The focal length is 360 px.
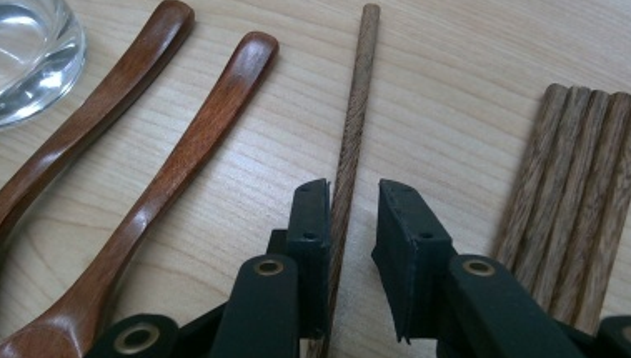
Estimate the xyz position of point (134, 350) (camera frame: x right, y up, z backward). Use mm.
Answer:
(-27, -25, -53)

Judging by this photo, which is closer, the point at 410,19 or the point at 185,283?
the point at 185,283

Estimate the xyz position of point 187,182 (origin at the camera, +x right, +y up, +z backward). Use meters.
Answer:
(-0.043, -0.001, -0.122)

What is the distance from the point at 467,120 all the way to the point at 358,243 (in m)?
0.062

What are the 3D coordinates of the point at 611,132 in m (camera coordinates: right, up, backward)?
(0.102, 0.016, -0.122)

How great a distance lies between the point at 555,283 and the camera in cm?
10.7

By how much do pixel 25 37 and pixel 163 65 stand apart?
0.187 feet

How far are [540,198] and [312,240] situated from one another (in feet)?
0.280

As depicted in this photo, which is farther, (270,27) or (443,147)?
(270,27)

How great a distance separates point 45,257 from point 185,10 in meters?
0.105

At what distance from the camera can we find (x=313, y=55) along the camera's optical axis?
14.7cm

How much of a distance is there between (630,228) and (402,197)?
3.53 inches

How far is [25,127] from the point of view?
138mm

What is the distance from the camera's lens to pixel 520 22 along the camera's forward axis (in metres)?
0.150

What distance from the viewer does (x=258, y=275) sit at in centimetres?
6.5

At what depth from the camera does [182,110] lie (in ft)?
0.456

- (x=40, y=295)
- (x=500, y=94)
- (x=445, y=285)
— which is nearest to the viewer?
(x=445, y=285)

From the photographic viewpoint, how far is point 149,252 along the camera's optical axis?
119mm

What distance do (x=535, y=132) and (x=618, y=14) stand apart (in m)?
0.078

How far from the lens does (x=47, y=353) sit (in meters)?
0.099

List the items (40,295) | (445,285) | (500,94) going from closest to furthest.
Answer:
(445,285) < (40,295) < (500,94)

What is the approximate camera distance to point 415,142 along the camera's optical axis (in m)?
0.131

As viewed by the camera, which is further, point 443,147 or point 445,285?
point 443,147
